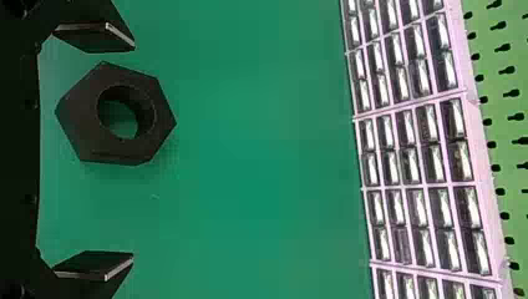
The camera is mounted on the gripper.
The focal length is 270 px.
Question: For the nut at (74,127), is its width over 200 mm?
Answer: No.

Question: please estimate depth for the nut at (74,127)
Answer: About 0.217 m.

